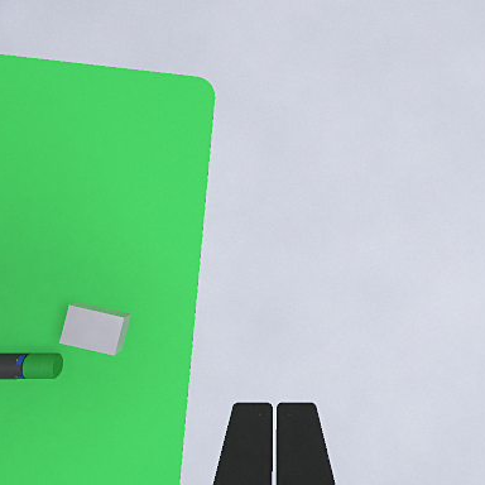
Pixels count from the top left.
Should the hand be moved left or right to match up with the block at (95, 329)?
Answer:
left
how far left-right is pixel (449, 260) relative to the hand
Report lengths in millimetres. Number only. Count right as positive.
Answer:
97
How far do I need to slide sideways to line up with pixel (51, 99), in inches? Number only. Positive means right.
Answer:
-4.6
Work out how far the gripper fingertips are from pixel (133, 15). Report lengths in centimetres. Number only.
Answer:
21.5
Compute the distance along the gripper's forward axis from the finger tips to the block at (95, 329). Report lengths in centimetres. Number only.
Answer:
9.5
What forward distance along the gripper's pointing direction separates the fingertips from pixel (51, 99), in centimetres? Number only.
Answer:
10.8
